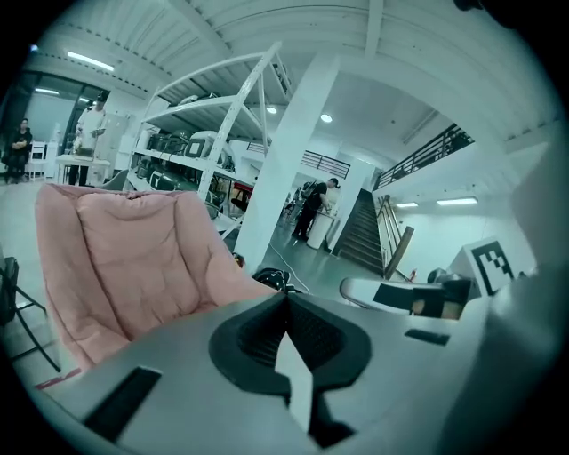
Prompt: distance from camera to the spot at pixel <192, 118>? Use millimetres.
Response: 909mm

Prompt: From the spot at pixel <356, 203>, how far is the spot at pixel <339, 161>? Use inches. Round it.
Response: 186in

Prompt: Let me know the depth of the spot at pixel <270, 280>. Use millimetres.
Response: 1076mm

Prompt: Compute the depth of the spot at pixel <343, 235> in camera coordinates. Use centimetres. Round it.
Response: 277cm

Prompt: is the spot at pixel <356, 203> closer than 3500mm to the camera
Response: yes

